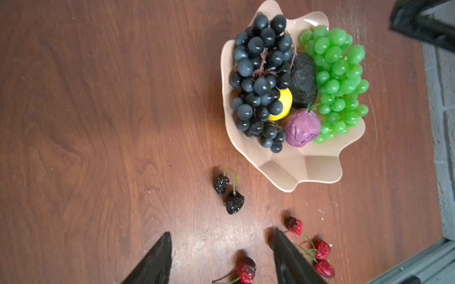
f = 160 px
Looking at the frame, which way is the lemon at x=288, y=99 from the fruit bowl at x=310, y=163, up or down?
a. down
b. up
Answer: b.
right or left: the lemon at x=288, y=99 position relative to gripper in the photo?
a. right
b. left
Answer: a.
would the gripper's fingertips end up beyond the fruit bowl at x=310, y=163 after going 10 centimeters forward?
a. No
b. Yes
Answer: a.
Judging by the picture, is the fruit bowl at x=310, y=163 right of the gripper or left of it?
a. left
b. right
Answer: b.
